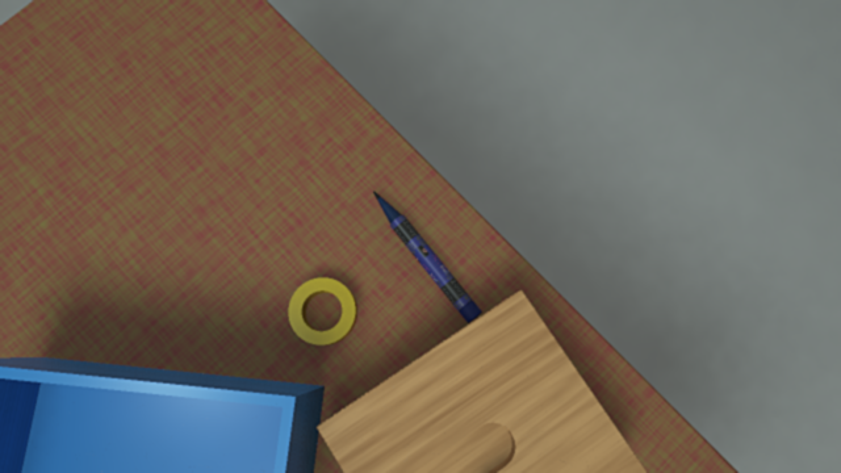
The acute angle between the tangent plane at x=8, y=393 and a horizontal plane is 90°.
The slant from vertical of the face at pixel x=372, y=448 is 90°.
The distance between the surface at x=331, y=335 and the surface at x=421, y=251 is 9.7 centimeters.
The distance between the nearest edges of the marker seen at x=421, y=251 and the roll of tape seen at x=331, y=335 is 5.9 centimeters.
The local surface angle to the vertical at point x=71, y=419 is 90°.
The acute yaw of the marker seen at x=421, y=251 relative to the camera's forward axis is 40°.
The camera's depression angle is 79°.
